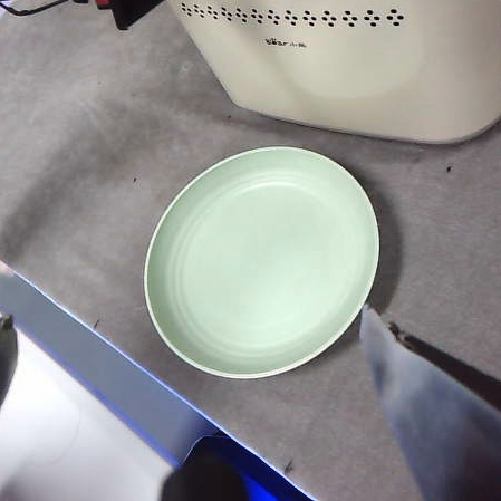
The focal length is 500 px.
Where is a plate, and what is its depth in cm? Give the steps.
Pixel: (262, 258)
Endpoints: (174, 350), (350, 174)
Apparent size = sqrt((350 - 174)**2 + (350 - 174)**2) = 249 px
Real size ~ 19.6 cm
Distance = focal length * real size / apparent size = 500 * 19.6 / 249 = 39.4 cm
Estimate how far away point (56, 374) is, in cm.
47.4
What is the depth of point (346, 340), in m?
0.363
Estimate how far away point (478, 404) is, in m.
0.090
